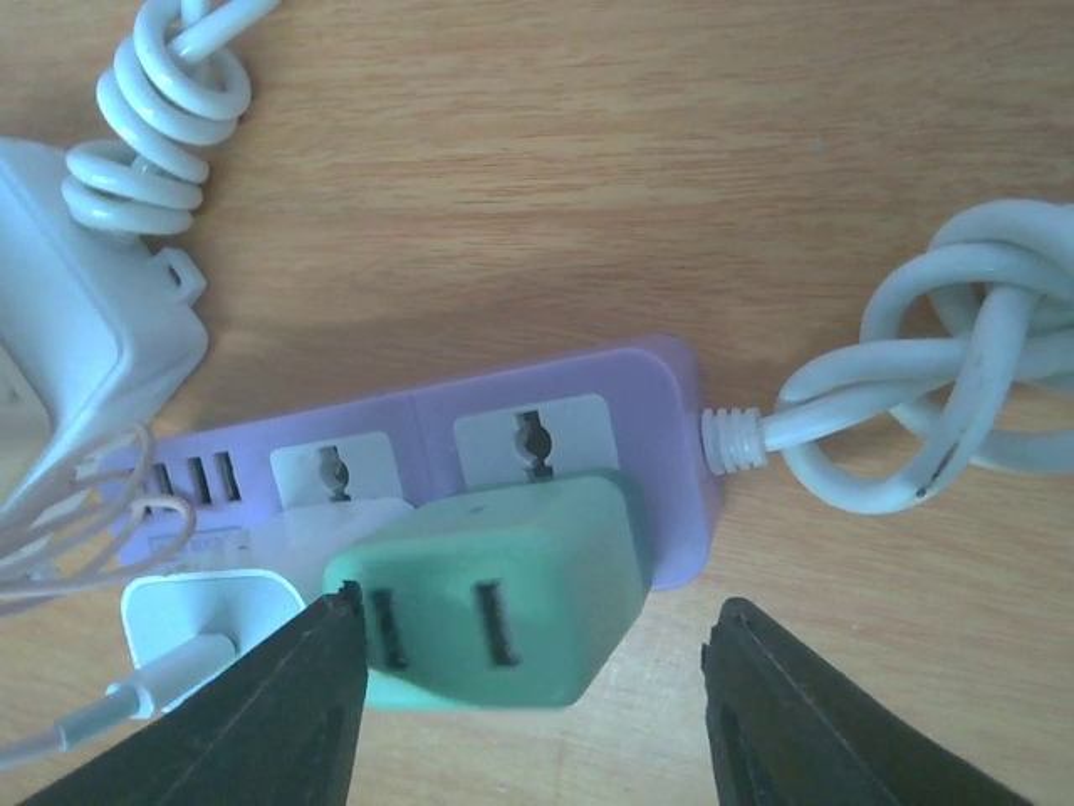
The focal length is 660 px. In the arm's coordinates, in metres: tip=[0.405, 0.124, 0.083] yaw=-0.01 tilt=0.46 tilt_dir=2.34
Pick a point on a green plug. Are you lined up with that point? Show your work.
Green plug: at (500, 591)
Where the gripper would land: (536, 632)
Offset right in the picture ~ -0.003 m
Offset up in the picture ~ 0.009 m
Picture right, in the arm's axes = (cos(yaw), sin(yaw)) = (cos(-0.01), sin(-0.01)) = (1.000, -0.010)
Picture up, in the arm's axes = (-sin(yaw), cos(yaw)) = (0.010, 1.000)
Move = offset right * picture right + offset up * picture up = -0.003 * (1.000, -0.010) + 0.009 * (0.010, 1.000) = (-0.003, 0.009) m
New position = tip + move = (0.405, 0.124) + (-0.003, 0.009) = (0.402, 0.133) m
Distance to move = sqrt((-0.003)**2 + 0.009**2) = 0.009 m
Lined up (within 0.02 m)? 0.009 < 0.02, so yes
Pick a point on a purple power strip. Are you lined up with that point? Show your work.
Purple power strip: at (218, 469)
Where the gripper would land: (536, 632)
Offset right in the picture ~ -0.097 m
Offset up in the picture ~ 0.008 m
Picture right, in the arm's axes = (cos(yaw), sin(yaw)) = (cos(-0.01), sin(-0.01)) = (1.000, -0.010)
Picture up, in the arm's axes = (-sin(yaw), cos(yaw)) = (0.010, 1.000)
Move = offset right * picture right + offset up * picture up = -0.097 * (1.000, -0.010) + 0.008 * (0.010, 1.000) = (-0.097, 0.009) m
New position = tip + move = (0.405, 0.124) + (-0.097, 0.009) = (0.308, 0.133) m
Distance to move = sqrt((-0.097)**2 + 0.009**2) = 0.097 m
Lined up (within 0.02 m)? 0.097 >= 0.02, so no
